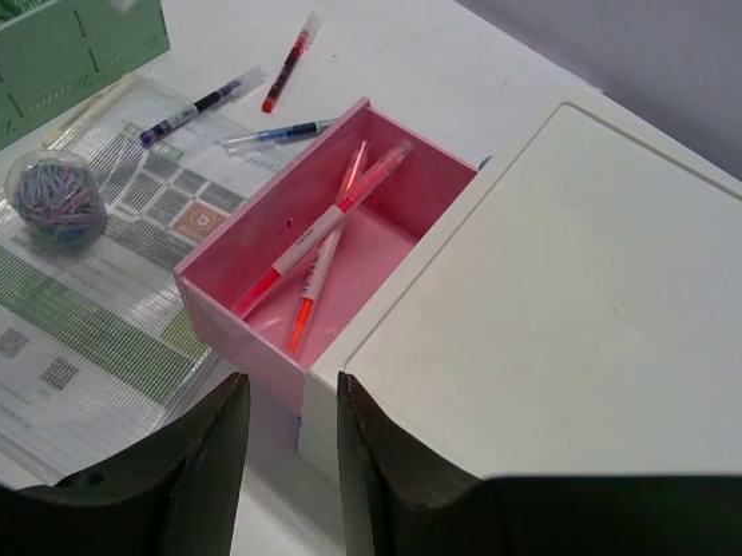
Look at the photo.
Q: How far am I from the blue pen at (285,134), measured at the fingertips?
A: 37.2cm
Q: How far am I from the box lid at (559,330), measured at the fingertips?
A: 14.0cm
